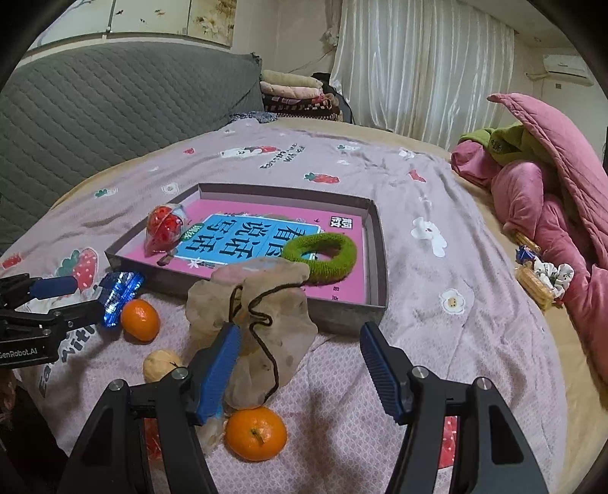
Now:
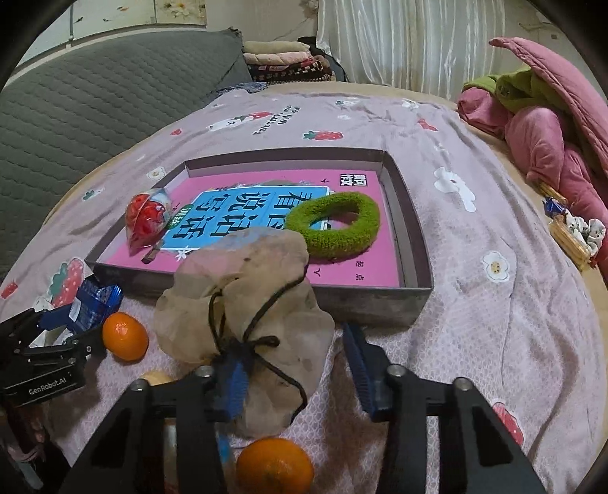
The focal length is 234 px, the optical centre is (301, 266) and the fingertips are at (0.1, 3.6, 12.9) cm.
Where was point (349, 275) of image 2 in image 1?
[326, 294]
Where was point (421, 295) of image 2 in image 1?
[378, 311]
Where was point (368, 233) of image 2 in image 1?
[345, 266]
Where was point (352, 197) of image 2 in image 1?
[337, 237]
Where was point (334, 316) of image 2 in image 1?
[316, 323]
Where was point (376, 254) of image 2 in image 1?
[350, 282]
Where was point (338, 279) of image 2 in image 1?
[318, 295]
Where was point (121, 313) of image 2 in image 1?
[142, 301]
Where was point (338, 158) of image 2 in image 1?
[331, 202]
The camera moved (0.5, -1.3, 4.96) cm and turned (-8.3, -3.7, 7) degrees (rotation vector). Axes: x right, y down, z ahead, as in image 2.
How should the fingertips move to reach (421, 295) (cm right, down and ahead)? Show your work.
Match in image 1: (378, 311)
Lens distortion: significant, but it mostly cancels in the depth
Corrected for the turn = (378, 311) rotated by (8.3, 3.7, -7) degrees = (397, 267)
Parallax in y = 267 - 295 = -28 px
Pixels from centre = 267 - 266 = 1 px
Depth = (focal length * move down - pixels from centre * move ahead) / parallax = (234 * (-1.3) - 1 * 4.96) / (-28) = (-304.2 - 4.96) / (-28) = -309.16 / (-28) = 11.0 cm
Right of the camera ≈ 6.3 cm
Down from the camera ≈ 1.5 cm
Offset = (right, down, depth) - fingertips = (6.3, 1.5, 11.0) - (0.1, 3.6, 12.9) = (6.2, -2.1, -1.9) cm
Between the fingers? no
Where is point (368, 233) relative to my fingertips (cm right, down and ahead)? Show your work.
Match in image 1: (345, 266)
Lens distortion: small
Corrected for the turn = (345, 266) rotated by (8.3, 3.7, -7) degrees = (359, 225)
Parallax in x = 359 - 368 = -9 px, too small to triangulate
Depth by eye ≈ 16.5 cm
Right of the camera ≈ 4.9 cm
Down from the camera ≈ -2.3 cm
Offset = (right, down, depth) - fingertips = (4.9, -2.3, 16.5) - (0.1, 3.6, 12.9) = (4.8, -5.9, 3.6) cm
Between the fingers? no
